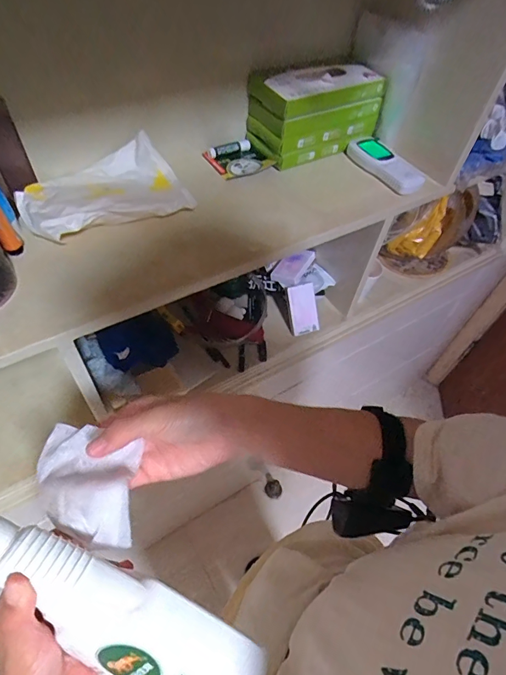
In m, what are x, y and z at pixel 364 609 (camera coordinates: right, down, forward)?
(0.068, 0.166, 0.246)

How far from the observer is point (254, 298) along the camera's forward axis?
0.788 metres

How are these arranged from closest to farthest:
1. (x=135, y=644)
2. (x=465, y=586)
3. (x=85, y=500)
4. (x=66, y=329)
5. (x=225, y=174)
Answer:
(x=465, y=586) → (x=135, y=644) → (x=85, y=500) → (x=66, y=329) → (x=225, y=174)

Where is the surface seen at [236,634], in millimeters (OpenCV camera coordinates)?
(-11, 192, 261)

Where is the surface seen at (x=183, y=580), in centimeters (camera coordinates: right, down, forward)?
(-21.0, 73.1, 121.4)

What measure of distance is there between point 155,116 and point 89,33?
1.126ft

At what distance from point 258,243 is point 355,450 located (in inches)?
11.53

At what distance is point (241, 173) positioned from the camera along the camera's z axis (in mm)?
621

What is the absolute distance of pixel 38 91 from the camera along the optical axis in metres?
0.878

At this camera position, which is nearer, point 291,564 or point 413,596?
point 413,596

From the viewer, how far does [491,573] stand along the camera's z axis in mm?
207

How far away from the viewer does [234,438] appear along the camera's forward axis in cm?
32.2

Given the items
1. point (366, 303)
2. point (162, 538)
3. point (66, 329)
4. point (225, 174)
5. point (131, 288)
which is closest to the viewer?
point (66, 329)

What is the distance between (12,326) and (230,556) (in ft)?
3.610

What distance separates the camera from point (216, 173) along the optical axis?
618 millimetres

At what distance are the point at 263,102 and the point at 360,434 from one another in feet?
1.656

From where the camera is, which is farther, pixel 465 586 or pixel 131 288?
pixel 131 288

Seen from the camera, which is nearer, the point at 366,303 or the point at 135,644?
the point at 135,644

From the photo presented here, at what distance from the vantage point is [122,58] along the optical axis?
0.804m

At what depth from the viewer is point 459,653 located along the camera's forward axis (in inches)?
7.28

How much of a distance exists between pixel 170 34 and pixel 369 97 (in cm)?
38.0

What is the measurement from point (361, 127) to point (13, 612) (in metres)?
0.733

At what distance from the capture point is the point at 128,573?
258 millimetres
